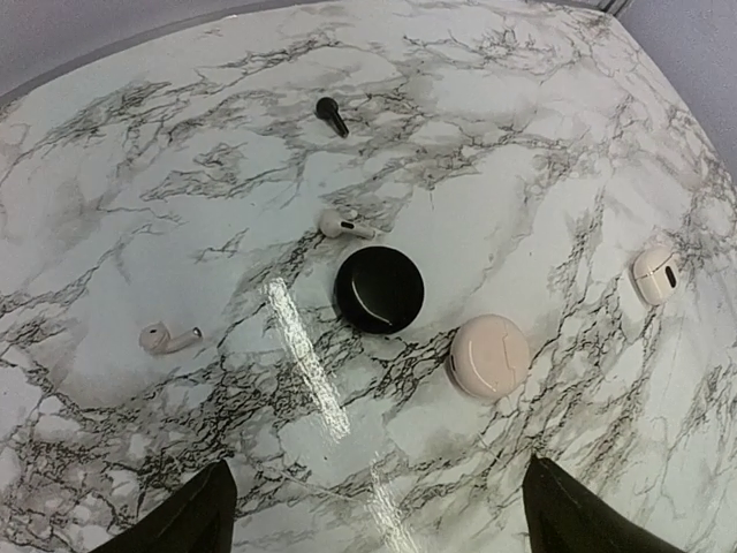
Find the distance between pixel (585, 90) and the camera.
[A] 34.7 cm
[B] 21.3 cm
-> A
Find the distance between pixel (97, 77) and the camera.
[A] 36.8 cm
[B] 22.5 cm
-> B
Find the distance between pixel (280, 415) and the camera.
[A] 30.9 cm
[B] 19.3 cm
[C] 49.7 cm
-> B
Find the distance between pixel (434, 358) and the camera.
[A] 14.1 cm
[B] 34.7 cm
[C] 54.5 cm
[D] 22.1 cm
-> D
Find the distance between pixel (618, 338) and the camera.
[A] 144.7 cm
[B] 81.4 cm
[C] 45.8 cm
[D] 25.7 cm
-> D
